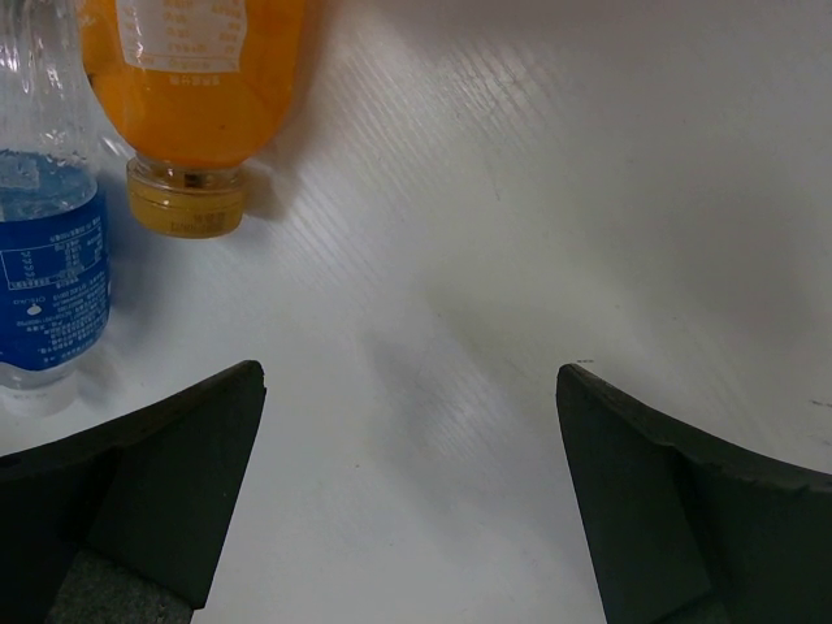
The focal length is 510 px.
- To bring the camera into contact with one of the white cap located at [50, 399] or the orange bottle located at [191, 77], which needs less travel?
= the orange bottle
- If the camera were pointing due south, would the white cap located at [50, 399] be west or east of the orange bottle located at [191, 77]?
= east
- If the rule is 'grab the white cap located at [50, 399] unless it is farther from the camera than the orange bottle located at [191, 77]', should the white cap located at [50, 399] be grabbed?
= no
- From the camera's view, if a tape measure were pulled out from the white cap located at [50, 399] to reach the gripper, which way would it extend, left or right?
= right
